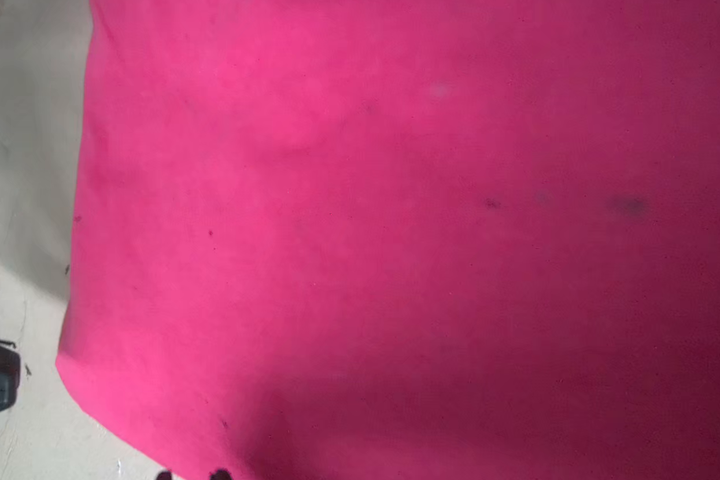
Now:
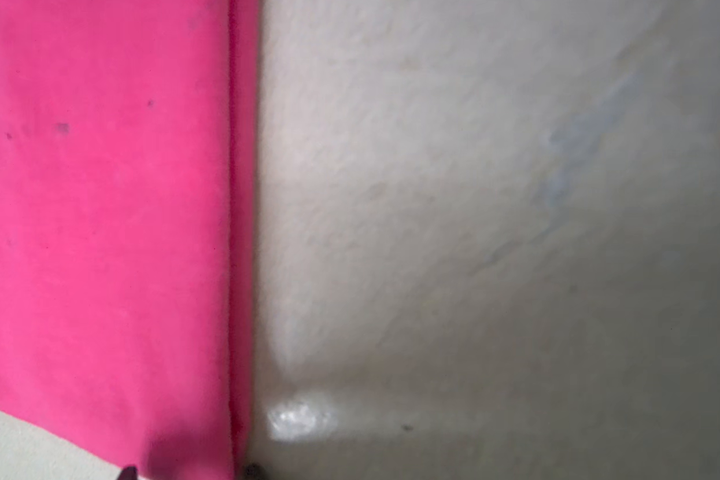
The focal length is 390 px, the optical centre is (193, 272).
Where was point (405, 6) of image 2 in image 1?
out of view
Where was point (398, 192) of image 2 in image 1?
out of view
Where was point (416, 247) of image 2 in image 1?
out of view
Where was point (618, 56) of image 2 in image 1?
out of view
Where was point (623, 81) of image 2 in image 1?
out of view
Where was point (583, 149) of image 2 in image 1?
out of view
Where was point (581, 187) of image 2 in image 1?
out of view
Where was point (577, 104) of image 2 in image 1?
out of view
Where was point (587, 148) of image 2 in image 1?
out of view
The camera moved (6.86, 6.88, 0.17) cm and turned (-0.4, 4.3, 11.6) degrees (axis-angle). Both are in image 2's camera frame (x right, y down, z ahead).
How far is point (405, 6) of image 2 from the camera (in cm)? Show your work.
Same point in image 1: out of view, so can't triangulate
Estimated depth ≈ 6.8 cm
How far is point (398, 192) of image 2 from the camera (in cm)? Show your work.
Same point in image 1: out of view, so can't triangulate
Estimated depth ≈ 7.2 cm
